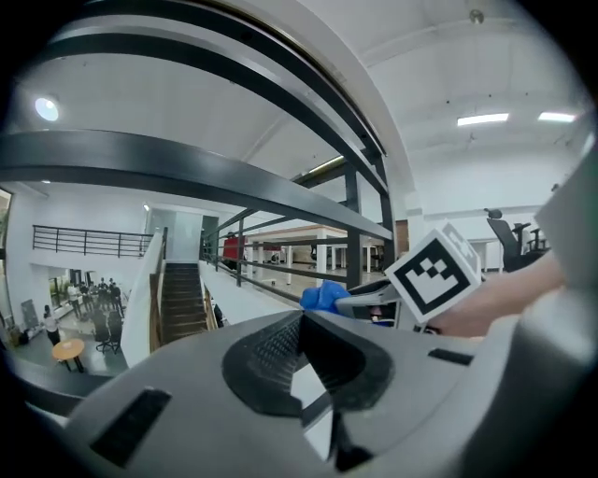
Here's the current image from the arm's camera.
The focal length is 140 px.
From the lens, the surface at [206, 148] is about 326.5 centimeters away.
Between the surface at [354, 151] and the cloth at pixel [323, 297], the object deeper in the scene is the surface at [354, 151].
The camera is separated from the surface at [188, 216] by 554.4 centimeters.
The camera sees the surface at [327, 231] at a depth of 105.0 centimeters.
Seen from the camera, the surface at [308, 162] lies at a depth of 396.8 centimeters.
